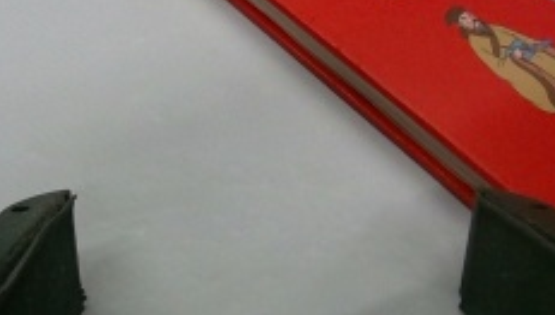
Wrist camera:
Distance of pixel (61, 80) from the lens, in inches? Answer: Roughly 5.0 in.
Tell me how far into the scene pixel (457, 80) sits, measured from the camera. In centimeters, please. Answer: That's 11.8 cm.
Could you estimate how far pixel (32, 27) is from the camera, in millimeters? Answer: About 136 mm.
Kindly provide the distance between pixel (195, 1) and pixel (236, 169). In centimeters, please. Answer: It's about 5.5 cm.
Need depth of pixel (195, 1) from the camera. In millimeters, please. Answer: Estimated at 144 mm.
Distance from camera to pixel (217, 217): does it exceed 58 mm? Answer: yes
